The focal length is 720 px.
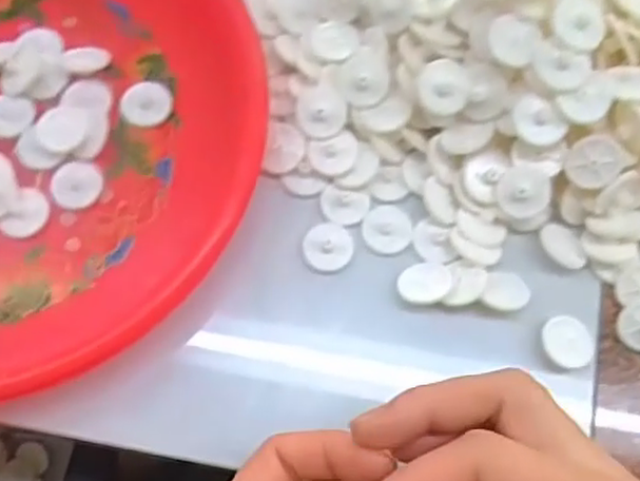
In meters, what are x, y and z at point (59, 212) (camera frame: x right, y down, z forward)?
(-0.110, -0.012, 0.303)

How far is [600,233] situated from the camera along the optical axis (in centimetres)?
29.7

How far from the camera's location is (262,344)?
0.29 metres

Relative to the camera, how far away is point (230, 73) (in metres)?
0.31

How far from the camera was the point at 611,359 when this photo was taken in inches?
11.41

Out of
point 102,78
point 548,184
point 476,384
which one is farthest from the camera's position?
point 102,78

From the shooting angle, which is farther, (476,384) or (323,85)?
(323,85)

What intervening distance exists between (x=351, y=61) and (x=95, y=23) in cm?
12.3

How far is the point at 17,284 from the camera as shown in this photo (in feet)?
0.97

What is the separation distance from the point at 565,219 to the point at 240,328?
14.3 centimetres

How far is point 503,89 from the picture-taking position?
0.29m

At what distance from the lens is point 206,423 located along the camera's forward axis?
0.28 metres

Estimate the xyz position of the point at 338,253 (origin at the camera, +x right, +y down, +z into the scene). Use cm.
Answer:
(0.8, 0.6, 30.1)

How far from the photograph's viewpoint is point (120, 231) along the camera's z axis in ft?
0.99

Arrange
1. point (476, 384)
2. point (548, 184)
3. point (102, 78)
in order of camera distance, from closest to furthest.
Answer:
point (476, 384) < point (548, 184) < point (102, 78)

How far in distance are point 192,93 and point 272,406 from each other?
0.451ft

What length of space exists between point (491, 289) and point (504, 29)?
0.10 metres

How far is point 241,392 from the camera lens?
0.28m

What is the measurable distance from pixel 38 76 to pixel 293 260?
139 mm

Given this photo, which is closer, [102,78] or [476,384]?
[476,384]

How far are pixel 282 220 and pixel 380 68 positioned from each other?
0.253ft

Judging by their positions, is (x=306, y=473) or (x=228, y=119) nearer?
(x=306, y=473)

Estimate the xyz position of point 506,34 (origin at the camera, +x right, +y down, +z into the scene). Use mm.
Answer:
(73, -80, 279)
